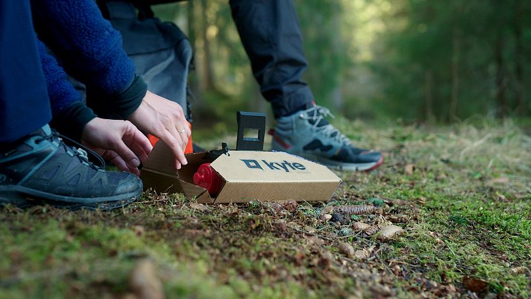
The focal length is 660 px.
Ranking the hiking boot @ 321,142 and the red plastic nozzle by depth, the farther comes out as the hiking boot.
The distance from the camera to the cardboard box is 1006 mm.
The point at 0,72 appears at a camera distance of 844 mm.
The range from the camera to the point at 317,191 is 1098 mm.
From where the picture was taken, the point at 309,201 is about 1123 mm away.
